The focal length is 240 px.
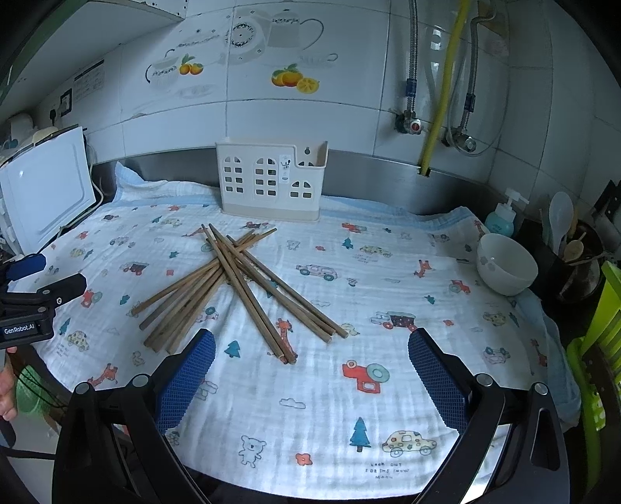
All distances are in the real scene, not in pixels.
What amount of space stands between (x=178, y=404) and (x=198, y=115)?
1.868 feet

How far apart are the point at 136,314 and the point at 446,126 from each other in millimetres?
653

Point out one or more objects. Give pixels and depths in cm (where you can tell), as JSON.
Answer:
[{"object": "green rack", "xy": [598, 349]}, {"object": "white bowl", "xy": [507, 264], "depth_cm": 33.0}, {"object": "soap bottle", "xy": [501, 221], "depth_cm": 35.5}]

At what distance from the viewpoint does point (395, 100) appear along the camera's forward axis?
15.52 inches

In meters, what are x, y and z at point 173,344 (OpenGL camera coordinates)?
(-0.142, -0.084, -0.211)

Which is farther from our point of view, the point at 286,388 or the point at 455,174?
the point at 455,174

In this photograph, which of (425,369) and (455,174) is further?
(455,174)

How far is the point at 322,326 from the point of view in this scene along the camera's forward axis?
24.8 cm

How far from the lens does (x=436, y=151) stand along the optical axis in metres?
0.448

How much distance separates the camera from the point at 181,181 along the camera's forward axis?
0.502m

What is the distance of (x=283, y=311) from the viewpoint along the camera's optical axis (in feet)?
0.870

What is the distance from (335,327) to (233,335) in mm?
108

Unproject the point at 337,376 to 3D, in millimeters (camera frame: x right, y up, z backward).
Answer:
(27, -106, -206)

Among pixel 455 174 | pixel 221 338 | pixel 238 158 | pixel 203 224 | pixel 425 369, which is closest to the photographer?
pixel 425 369

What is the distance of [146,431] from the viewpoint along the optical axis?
4.2 centimetres

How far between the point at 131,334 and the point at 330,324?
23.1 centimetres

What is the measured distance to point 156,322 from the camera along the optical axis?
0.754 feet

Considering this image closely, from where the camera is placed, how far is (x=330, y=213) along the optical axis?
468 mm
